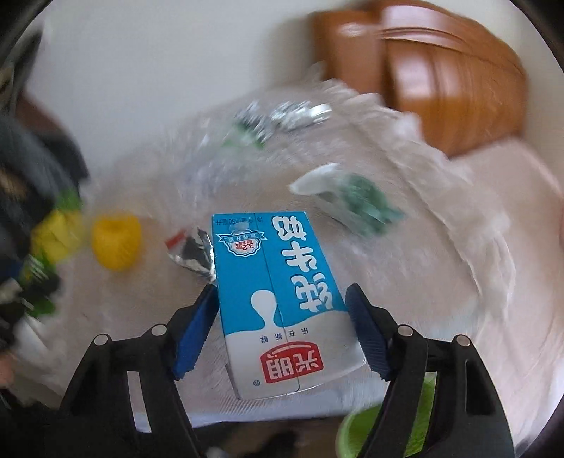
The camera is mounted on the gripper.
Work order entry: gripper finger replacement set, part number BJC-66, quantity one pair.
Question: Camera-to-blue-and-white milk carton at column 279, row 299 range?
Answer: around 0.096 metres

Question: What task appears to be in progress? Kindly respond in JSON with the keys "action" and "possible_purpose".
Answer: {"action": "holding a package between two gripper fingers", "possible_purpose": "picking up scattered items"}

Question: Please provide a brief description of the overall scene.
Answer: Two dark gripper fingers hold a blue and white package with a red label in the foreground. Behind it, several crumpled items and a yellow object lie scattered on a pale surface. A brown, padded-looking panel stands at the far end, and much of the background is blurred.

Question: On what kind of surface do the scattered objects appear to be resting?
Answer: A pale, cloth-like surface, apparently a bed.

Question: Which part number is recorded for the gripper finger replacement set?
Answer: The recorded part number is BJC-66.

